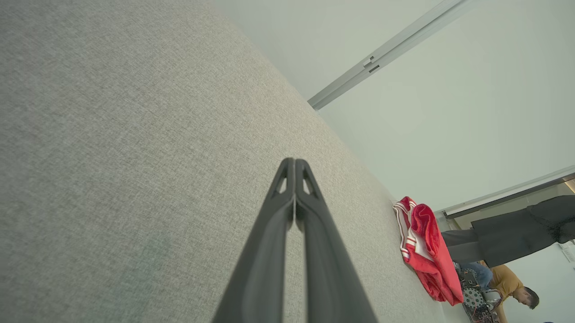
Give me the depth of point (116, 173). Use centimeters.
about 13.5 centimeters

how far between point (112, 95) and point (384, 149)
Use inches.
about 36.4 inches

